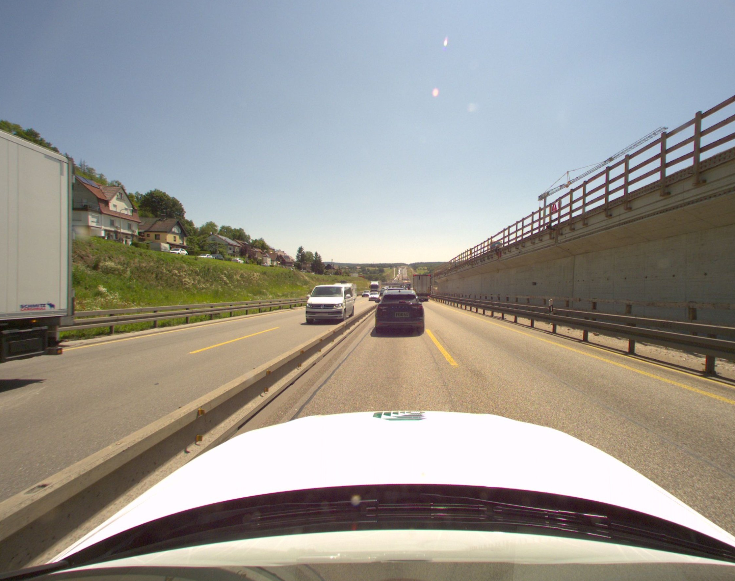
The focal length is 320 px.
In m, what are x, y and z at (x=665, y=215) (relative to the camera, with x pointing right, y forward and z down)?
(9.54, 9.35, -2.36)

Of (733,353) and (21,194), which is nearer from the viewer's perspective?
(733,353)

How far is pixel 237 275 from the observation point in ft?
179

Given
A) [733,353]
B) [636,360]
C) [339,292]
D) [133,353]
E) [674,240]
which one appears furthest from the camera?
[339,292]

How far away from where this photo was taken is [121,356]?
8.38 meters

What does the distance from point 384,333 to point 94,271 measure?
25.9ft

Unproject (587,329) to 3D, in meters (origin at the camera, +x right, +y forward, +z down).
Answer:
(6.54, 8.89, 1.14)

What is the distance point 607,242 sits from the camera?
1300 centimetres

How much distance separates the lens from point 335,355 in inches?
309

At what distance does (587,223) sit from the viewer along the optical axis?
1336cm

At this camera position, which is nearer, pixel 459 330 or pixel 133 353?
pixel 133 353

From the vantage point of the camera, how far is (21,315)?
18.6 feet

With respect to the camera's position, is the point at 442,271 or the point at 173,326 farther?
the point at 442,271

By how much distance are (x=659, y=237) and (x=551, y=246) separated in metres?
6.23

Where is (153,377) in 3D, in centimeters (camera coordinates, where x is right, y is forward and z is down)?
(-381, 612, 155)

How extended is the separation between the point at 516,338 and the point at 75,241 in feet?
36.2

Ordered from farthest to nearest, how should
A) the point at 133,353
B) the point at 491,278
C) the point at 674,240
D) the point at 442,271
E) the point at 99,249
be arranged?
the point at 442,271 > the point at 491,278 > the point at 674,240 > the point at 133,353 > the point at 99,249

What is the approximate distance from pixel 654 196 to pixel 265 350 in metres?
13.0

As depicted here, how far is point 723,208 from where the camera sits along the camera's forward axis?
782cm

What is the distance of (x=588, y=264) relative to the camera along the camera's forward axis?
15019 millimetres

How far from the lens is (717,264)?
855 centimetres

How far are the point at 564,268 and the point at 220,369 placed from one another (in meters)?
18.0

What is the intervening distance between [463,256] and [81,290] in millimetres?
38736
